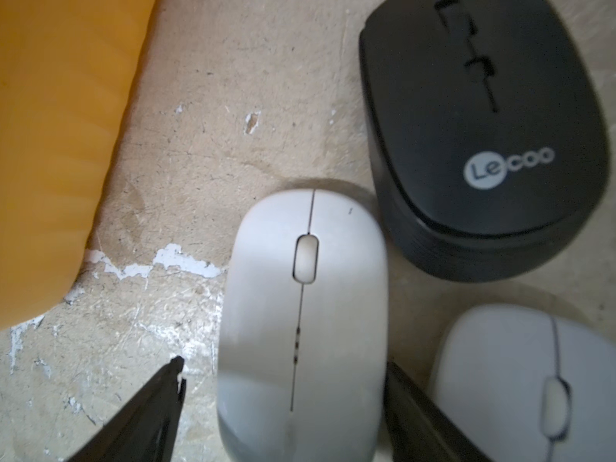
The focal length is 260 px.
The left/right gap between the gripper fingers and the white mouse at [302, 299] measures 0.3 inches right.
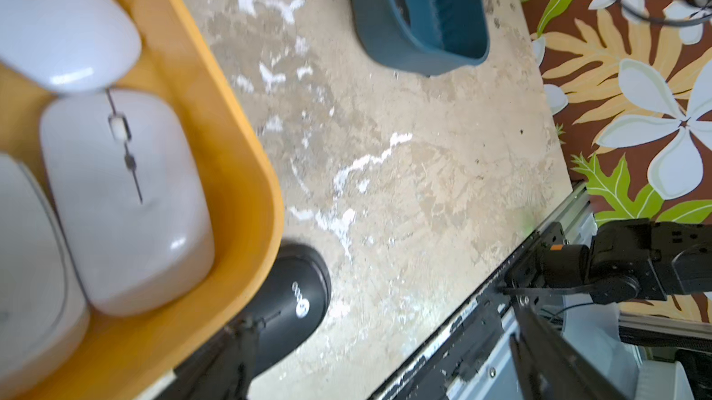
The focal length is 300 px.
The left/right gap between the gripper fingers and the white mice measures 5.2 inches left.
